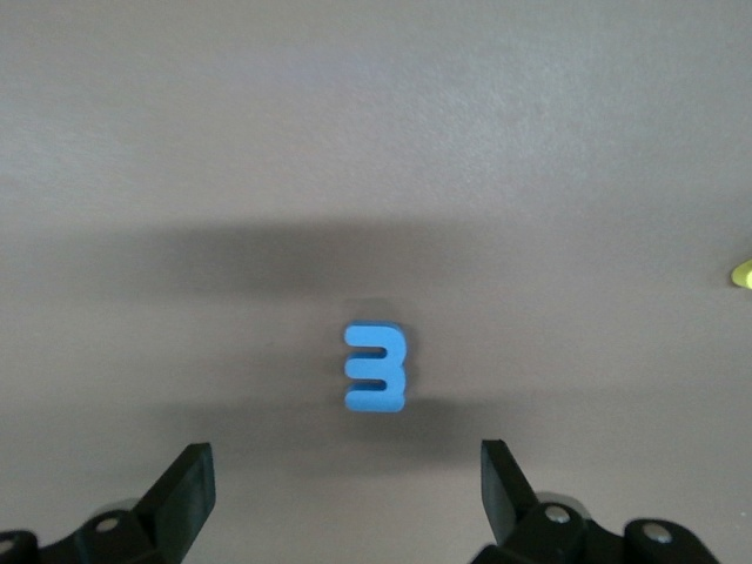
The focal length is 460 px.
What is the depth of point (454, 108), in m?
0.17
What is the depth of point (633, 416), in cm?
18.7
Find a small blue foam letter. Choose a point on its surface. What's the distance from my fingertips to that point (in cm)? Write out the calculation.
Where the fingertips would meet: pixel (348, 449), depth: about 16.4 cm
Small blue foam letter: pixel (382, 394), depth: about 18.3 cm
Ahead = object depth - fingertip depth = 18.3 - 16.4 = 1.9 cm
Right of the fingertips: about 1.2 cm
Down from the fingertips: about -1.5 cm
Total distance = sqrt(ahead^2 + right^2 + down^2) = sqrt(1.9^2 + 1.2^2 + (-1.5)^2) = 2.7 cm
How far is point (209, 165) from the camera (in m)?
0.17
